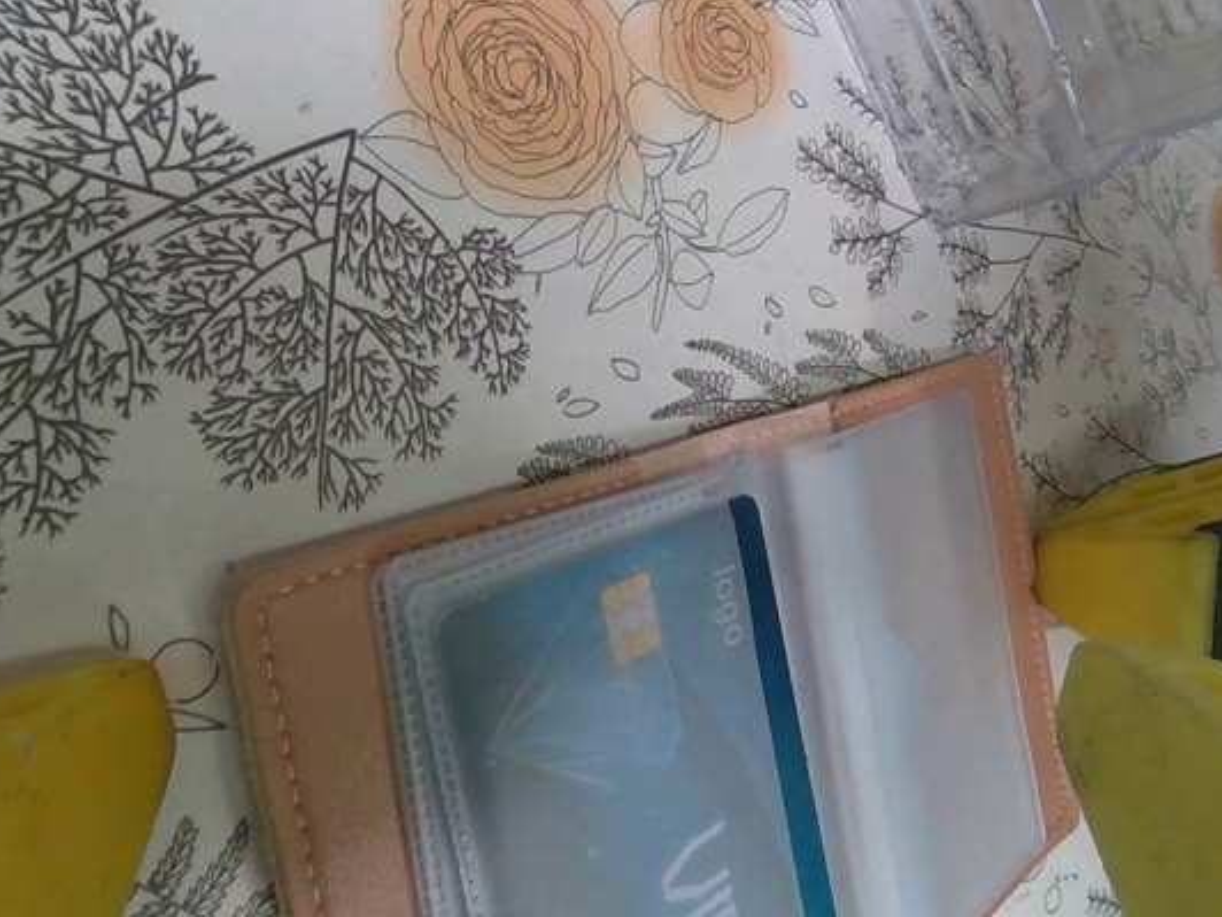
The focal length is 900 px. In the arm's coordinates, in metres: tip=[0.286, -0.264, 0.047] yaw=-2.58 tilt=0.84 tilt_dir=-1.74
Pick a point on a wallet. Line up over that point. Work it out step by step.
Wallet: pixel (311, 734)
Where the gripper would land: (485, 658)
Offset right in the picture ≈ -0.022 m
Offset up in the picture ≈ -0.006 m
Picture right, in the arm's axes = (cos(yaw), sin(yaw)) = (cos(-2.58), sin(-2.58)) = (-0.846, -0.533)
Picture up, in the arm's axes = (-sin(yaw), cos(yaw)) = (0.533, -0.846)
Move = offset right · picture right + offset up · picture up = -0.022 · (-0.846, -0.533) + (-0.006) · (0.533, -0.846) = (0.015, 0.017) m
Target = tip + move = (0.286, -0.264) + (0.015, 0.017) = (0.301, -0.247) m
Distance to move = √(0.015² + 0.017²) = 0.023 m
Lined up to begin with (within 0.02 m)? 0.023 ≥ 0.02, so no
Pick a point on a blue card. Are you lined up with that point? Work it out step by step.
Blue card: pixel (612, 720)
Where the gripper would land: (485, 658)
Offset right in the picture ≈ 0.020 m
Offset up in the picture ≈ -0.010 m
Picture right, in the arm's axes = (cos(yaw), sin(yaw)) = (cos(-2.58), sin(-2.58)) = (-0.846, -0.533)
Picture up, in the arm's axes = (-sin(yaw), cos(yaw)) = (0.533, -0.846)
Move = offset right · picture right + offset up · picture up = 0.020 · (-0.846, -0.533) + (-0.010) · (0.533, -0.846) = (-0.022, -0.002) m
Target = tip + move = (0.286, -0.264) + (-0.022, -0.002) = (0.264, -0.266) m
Distance to move = √((-0.022)² + (-0.002)²) = 0.022 m
Lined up (within 0.02 m)? 0.022 ≥ 0.02, so no
